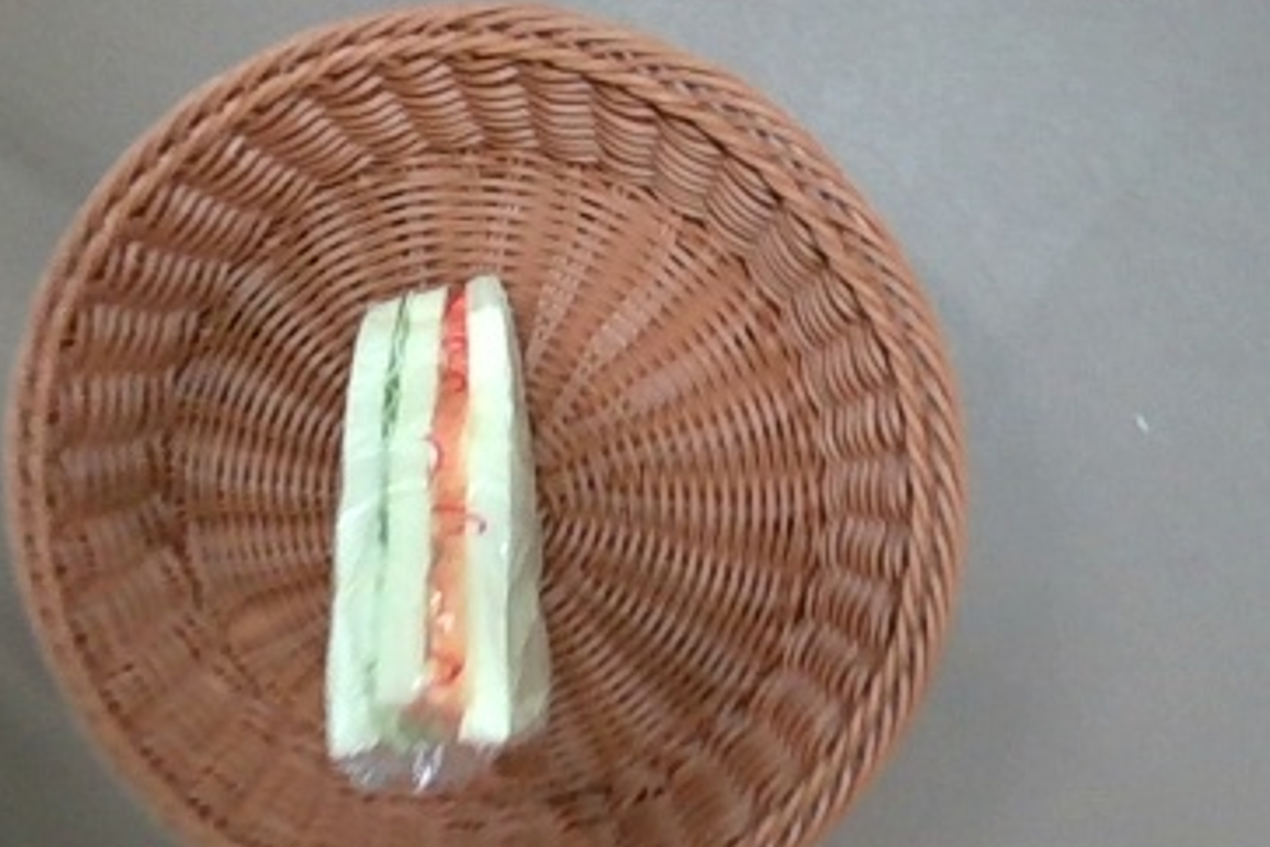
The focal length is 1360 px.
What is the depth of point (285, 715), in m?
0.480
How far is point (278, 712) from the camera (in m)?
0.480
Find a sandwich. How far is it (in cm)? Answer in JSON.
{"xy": [435, 572], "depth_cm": 36.7}
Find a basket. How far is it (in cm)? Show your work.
Location: (802, 362)
Edge pixels: (8, 483), (963, 483)
Span in pixels = 963 - 8 = 955 px
Real span ≈ 29.2 cm
Distance from the camera = focal length × real span / span in pixels = 1360 × 29.2 / 955 = 41.6 cm
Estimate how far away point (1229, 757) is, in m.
0.452
